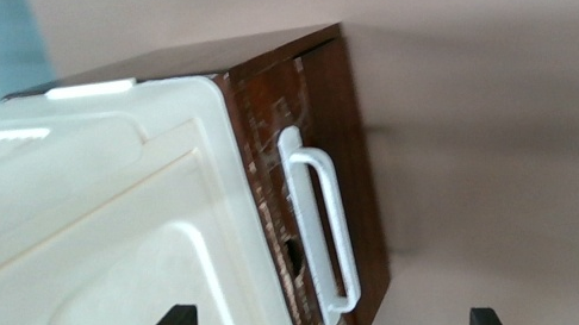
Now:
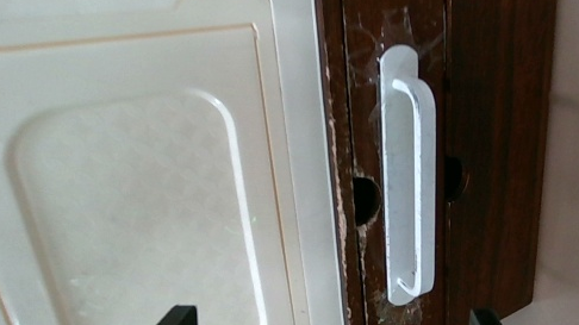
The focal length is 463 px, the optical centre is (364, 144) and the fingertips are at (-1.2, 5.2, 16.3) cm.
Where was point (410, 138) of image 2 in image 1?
[314, 194]
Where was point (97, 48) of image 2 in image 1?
[90, 219]
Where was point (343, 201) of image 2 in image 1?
[285, 264]
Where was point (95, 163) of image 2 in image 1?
out of view
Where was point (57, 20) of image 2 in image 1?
[54, 207]
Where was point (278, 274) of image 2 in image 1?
out of view
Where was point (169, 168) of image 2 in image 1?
[164, 303]
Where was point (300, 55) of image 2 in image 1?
[229, 161]
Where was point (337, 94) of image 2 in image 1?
[262, 181]
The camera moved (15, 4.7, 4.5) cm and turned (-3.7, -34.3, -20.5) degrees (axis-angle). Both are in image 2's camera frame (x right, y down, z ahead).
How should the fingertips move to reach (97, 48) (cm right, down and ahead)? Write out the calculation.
In image 1: (90, 219)
Lens distortion: small
With the camera's turn undone = (90, 219) rotated by (3.7, 34.3, 20.5) degrees = (387, 140)
Shift in x = 387 - 97 = 290 px
Pixels from centre = 387 - 364 = 23 px
Depth = (focal length × move right - pixels from centre × move ahead) / shift = (463 × 15 - 23 × 4.5) / 290 = (6945 - 103.5) / 290 = 6841.5 / 290 = 23.6 cm
Right of the camera ≈ -13.8 cm
Down from the camera ≈ -4.9 cm
Offset = (right, down, depth) - fingertips = (-13.8, -4.9, 23.6) - (-1.2, 5.2, 16.3) = (-12.6, -10.1, 7.3) cm
If I closed now, would that point be between the fingertips? no
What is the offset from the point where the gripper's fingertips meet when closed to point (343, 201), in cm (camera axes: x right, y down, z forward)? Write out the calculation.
In image 1: (285, 264)
Lens distortion: small
With the camera's turn undone = (285, 264) rotated by (3.7, 34.3, 20.5) degrees = (533, 253)
Shift in x = 533 - 343 = 190 px
Pixels from centre = 533 - 364 = 169 px
Depth = (focal length × move right - pixels from centre × move ahead) / shift = (463 × 15 - 169 × 4.5) / 190 = (6945 - 760.5) / 190 = 6184.5 / 190 = 32.5 cm
Right of the camera = (x - centre x) × depth / focal length = (343 - 364) × 32.5 / 463 = -1.5 cm
Down from the camera = (y - centre y) × depth / focal length = (201 - 144) × 32.5 / 463 = 4.0 cm
Offset = (right, down, depth) - fingertips = (-1.5, 4.0, 32.5) - (-1.2, 5.2, 16.3) = (-0.3, -1.2, 16.2) cm
If I closed now, would that point be between the fingertips? no
